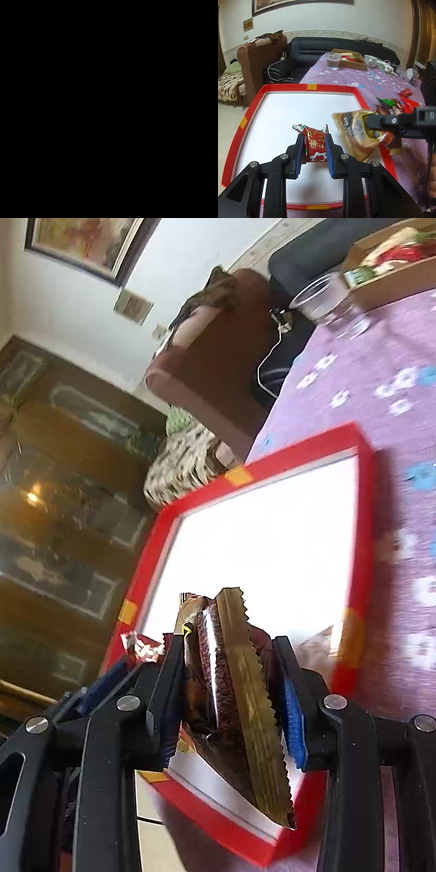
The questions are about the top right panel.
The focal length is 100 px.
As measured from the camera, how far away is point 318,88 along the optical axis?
0.270m

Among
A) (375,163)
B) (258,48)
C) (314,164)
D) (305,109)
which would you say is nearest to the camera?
(375,163)

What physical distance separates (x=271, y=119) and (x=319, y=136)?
125 mm

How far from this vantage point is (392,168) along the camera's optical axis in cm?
12.4

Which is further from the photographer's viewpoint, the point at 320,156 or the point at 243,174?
the point at 320,156

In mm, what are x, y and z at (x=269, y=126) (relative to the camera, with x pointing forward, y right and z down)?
(174, -110, 34)

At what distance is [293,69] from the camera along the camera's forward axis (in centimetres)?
130.6

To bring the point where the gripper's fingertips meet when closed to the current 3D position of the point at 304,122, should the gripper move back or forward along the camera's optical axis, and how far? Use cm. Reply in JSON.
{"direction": "forward", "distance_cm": 6.6}

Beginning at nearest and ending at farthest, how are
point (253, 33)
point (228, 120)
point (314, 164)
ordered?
point (314, 164) < point (228, 120) < point (253, 33)

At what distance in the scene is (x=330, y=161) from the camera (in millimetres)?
73

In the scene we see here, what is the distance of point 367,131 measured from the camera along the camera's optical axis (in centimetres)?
11.8

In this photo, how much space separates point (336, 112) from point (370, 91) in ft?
0.581

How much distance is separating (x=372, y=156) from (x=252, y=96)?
141.2 centimetres

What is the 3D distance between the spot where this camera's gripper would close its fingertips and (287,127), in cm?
7.7

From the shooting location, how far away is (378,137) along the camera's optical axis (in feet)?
0.379

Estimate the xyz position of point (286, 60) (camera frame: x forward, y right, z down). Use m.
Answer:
(1.253, -0.556, -0.687)

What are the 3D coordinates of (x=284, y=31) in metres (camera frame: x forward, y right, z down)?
(1.340, -0.701, -1.397)

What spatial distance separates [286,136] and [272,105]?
0.095 meters

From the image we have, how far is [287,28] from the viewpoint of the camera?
130.4cm

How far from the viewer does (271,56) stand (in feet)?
3.652

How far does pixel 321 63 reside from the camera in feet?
1.610

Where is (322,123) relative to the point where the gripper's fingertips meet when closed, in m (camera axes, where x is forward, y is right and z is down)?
(0.072, 0.009, -0.007)

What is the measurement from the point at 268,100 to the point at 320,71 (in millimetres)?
248

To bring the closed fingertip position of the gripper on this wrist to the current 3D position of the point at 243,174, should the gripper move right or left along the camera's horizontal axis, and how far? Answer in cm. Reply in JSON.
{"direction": "left", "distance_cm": 3.7}

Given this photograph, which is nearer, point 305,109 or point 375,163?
point 375,163

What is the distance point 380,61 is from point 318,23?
136.2 cm

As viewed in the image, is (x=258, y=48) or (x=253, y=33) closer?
(x=258, y=48)
